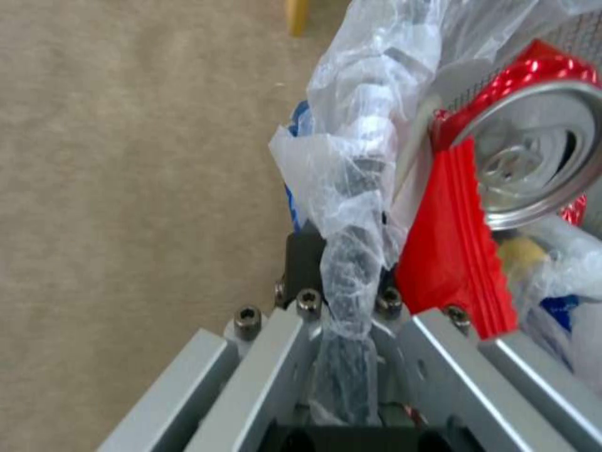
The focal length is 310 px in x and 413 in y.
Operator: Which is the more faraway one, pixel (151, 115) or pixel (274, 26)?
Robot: pixel (274, 26)
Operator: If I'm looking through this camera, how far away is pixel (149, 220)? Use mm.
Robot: 441 mm
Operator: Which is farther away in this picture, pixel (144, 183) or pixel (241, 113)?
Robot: pixel (241, 113)
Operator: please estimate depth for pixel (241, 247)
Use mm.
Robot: 456 mm
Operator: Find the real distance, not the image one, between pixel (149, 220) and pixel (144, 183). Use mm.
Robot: 47 mm
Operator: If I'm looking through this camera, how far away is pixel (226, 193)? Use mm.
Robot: 481 mm
